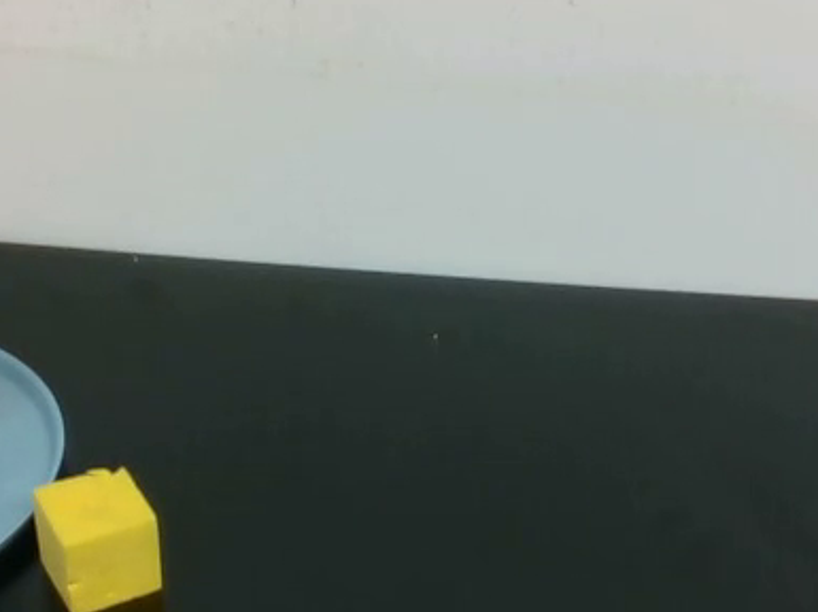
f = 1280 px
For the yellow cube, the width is 0.045 m.
